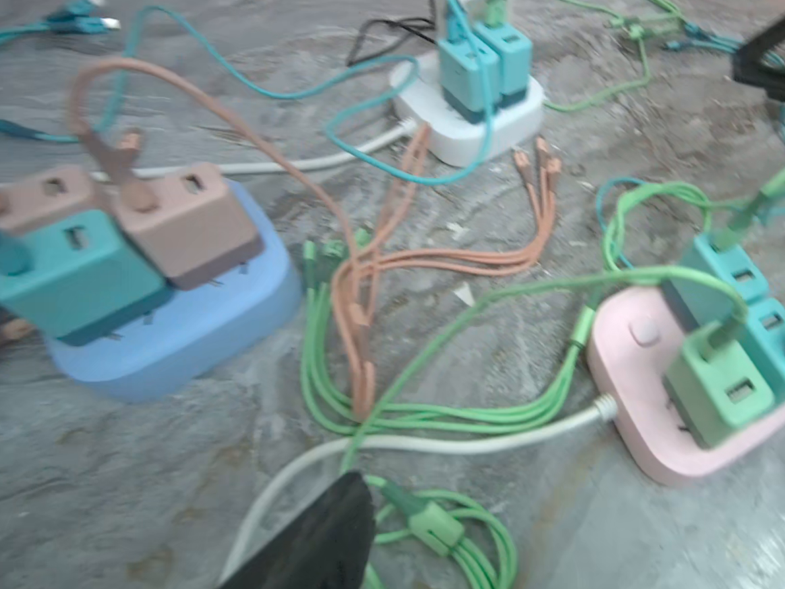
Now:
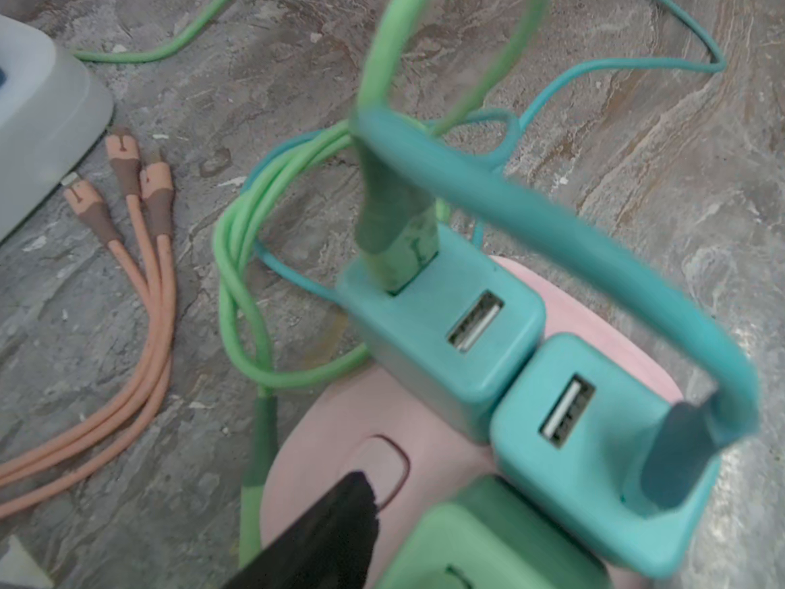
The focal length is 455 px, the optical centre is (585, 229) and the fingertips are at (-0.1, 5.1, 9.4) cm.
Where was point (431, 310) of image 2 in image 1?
[728, 263]
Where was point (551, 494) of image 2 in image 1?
[760, 343]
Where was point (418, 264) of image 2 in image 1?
[731, 245]
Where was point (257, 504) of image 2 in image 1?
[587, 318]
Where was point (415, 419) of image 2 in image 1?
[667, 319]
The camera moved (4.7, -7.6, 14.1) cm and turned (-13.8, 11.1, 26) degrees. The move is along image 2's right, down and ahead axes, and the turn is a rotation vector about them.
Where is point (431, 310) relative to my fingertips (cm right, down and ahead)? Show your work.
Same point in image 1: (728, 263)
Lens distortion: small
Corrected for the turn = (728, 263) rotated by (13.8, -11.1, -26) degrees = (616, 111)
Disparity in y = 111 - 310 = -199 px
Pixels from centre = 111 - 229 = -118 px
Depth = (focal length * move down - pixels from centre * move ahead) / disparity = (455 * (-7.6) - (-118) * 14.1) / (-199) = (-3458 - (-1663.8)) / (-199) = -1794.2 / (-199) = 9.0 cm
Right of the camera = (x - centre x) * depth / focal length = (431 - 585) * 9.0 / 455 = -3.0 cm
Down from the camera = (y - centre y) * depth / focal length = (310 - 229) * 9.0 / 455 = 1.6 cm
From the fingertips = (right, down, depth) - fingertips = (-3.0, 1.6, 9.0) - (-0.1, 5.1, 9.4) = (-2.9, -3.5, -0.4) cm
Would closing now pinch that exact spot? no
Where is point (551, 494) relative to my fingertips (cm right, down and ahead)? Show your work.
Same point in image 1: (760, 343)
Lens distortion: small
Corrected for the turn = (760, 343) rotated by (13.8, -11.1, -26) degrees = (672, 169)
Disparity in y = 169 - 494 = -325 px
Pixels from centre = 169 - 229 = -60 px
Depth = (focal length * move down - pixels from centre * move ahead) / disparity = (455 * (-7.6) - (-60) * 14.1) / (-325) = (-3458 - (-846)) / (-325) = -2612 / (-325) = 8.0 cm
Right of the camera ~ -0.6 cm
Down from the camera ~ 4.4 cm
From the fingertips = (right, down, depth) - fingertips = (-0.6, 4.4, 8.0) - (-0.1, 5.1, 9.4) = (-0.5, -0.7, -1.4) cm
Would closing now pinch that exact spot? maybe
